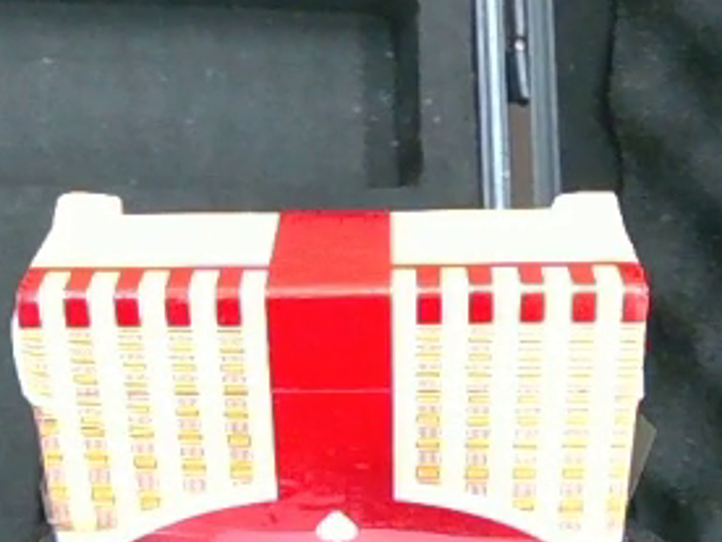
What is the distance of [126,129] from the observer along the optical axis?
0.221 meters

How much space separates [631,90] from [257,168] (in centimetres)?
7.4

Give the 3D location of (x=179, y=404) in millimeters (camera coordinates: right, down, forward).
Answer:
(-19, 14, 119)

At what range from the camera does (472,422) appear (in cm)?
11.9

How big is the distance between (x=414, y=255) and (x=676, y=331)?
0.105 metres

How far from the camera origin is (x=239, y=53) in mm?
226

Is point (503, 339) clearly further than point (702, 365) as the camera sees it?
No

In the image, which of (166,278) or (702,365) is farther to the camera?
(702,365)

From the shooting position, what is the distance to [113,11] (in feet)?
0.731

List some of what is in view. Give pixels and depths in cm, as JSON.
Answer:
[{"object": "deck", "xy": [333, 475], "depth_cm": 12.2}]

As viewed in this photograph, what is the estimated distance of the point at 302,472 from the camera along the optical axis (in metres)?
0.122

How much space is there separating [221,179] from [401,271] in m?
0.113

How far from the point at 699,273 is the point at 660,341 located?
14 millimetres

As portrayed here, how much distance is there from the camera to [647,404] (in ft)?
0.689

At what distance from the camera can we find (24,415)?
19.2cm

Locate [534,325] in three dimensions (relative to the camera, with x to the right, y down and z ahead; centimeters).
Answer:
(1.7, 0.5, 11.4)

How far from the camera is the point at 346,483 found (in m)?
0.122

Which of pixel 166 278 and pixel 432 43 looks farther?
pixel 432 43
